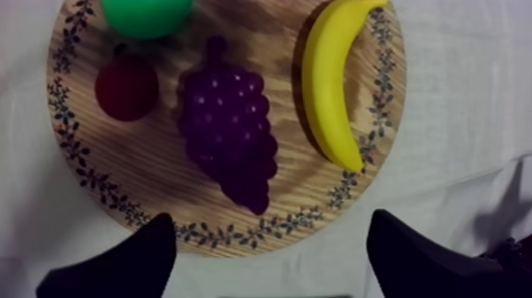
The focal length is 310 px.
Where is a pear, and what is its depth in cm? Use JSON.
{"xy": [146, 15], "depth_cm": 17.6}
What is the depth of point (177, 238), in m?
0.265
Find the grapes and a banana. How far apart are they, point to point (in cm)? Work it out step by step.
Grapes: at (229, 135), depth ≈ 20.7 cm
Banana: at (336, 78), depth ≈ 22.6 cm
Difference across the image ≈ 9.1 cm
Depth difference = 22.6 − 20.7 = 1.9 cm
Total distance = √(difference across the image² + depth difference²) = √(9.1² + 1.9²) = 9.3 cm
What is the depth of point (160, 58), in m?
0.235
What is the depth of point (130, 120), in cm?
21.0
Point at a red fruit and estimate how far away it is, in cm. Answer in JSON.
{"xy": [127, 86], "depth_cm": 19.3}
